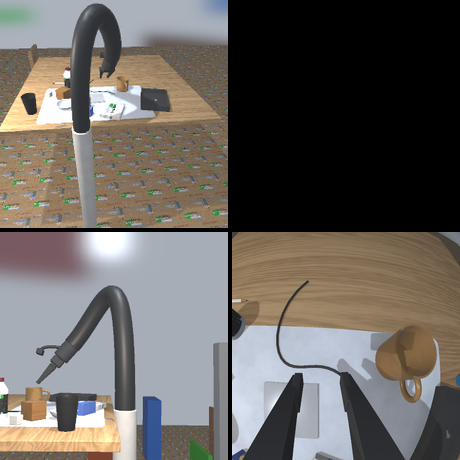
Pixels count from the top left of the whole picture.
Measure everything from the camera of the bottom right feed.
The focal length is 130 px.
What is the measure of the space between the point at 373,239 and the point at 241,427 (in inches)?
24.56

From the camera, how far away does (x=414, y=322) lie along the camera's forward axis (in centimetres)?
26.9

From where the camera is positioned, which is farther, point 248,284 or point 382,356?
point 248,284

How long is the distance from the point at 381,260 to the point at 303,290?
235mm

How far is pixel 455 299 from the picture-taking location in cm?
31.8

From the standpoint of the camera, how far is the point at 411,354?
0.232 metres

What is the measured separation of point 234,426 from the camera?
165mm

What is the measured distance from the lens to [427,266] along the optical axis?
34.2cm

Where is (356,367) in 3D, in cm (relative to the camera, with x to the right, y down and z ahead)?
(1.9, 3.6, 22.8)

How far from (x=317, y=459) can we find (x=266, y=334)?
0.246m

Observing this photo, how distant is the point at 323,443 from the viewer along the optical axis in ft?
0.611

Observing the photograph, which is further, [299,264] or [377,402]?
[299,264]

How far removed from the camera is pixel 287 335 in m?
0.229

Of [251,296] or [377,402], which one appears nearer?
[377,402]

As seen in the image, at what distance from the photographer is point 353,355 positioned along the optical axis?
233 millimetres

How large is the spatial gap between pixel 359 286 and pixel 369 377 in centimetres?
19.1

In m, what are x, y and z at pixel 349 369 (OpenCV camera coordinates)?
(0.007, 0.040, 0.226)

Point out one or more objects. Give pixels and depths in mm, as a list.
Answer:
- tile (306, 410): 194 mm
- mug (410, 357): 236 mm
- pencil (234, 301): 230 mm
- tray (443, 423): 214 mm
